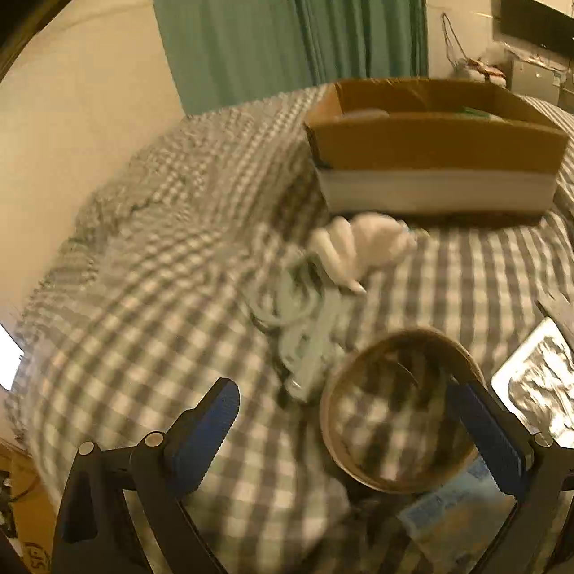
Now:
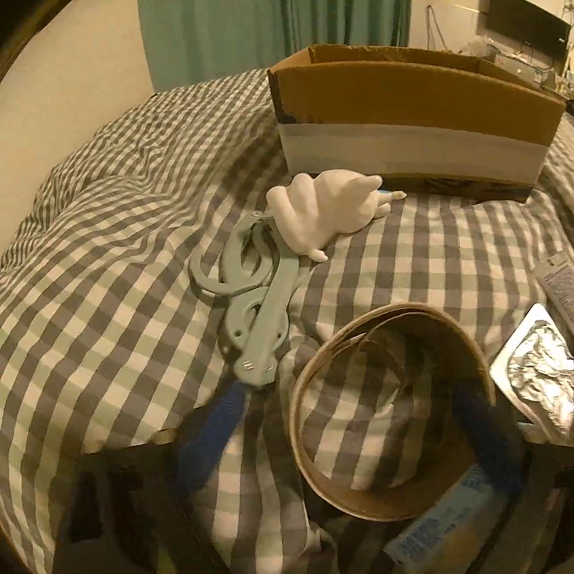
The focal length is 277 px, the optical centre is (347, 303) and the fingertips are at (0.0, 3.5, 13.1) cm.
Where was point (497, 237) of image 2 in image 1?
[508, 266]
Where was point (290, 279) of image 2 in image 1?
[333, 309]
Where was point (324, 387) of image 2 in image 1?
[362, 396]
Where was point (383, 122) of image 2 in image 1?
[409, 167]
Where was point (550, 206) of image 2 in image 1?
[562, 229]
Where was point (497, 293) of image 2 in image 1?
[505, 317]
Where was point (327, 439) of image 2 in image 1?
[362, 435]
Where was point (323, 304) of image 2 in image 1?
[362, 331]
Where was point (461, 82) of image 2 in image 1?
[477, 127]
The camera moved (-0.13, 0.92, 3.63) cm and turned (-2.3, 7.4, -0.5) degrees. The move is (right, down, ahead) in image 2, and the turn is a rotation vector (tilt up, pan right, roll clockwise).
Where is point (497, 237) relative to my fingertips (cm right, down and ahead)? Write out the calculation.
Same point in image 1: (508, 266)
Lens distortion: too large to triangulate
Depth by eye ≈ 16.4 cm
Right of the camera ≈ 10.2 cm
Down from the camera ≈ -4.5 cm
From the fingertips = (right, down, depth) − fingertips = (10.2, -4.5, 16.4) − (0.0, 3.5, 13.1) = (10.2, -8.0, 3.3) cm
Is that point where the fingertips would close? no
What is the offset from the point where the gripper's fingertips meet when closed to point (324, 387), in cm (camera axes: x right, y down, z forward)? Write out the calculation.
Same point in image 1: (362, 396)
Lens distortion: small
Corrected for the turn = (362, 396) rotated by (2.3, -7.4, 0.5) degrees = (325, 384)
Shift in y = 384 − 387 = -3 px, too small to triangulate
Depth by eye ≈ 13.1 cm
Right of the camera = (x − centre x) × depth ÷ focal length = (324 − 347) × 13.1 ÷ 277 = -1.1 cm
Down from the camera = (y − centre y) × depth ÷ focal length = (387 − 303) × 13.1 ÷ 277 = 4.0 cm
From the fingertips = (right, down, depth) − fingertips = (-1.1, 4.0, 13.1) − (0.0, 3.5, 13.1) = (-1.1, 0.5, 0.0) cm
Is that point where the fingertips would close? yes
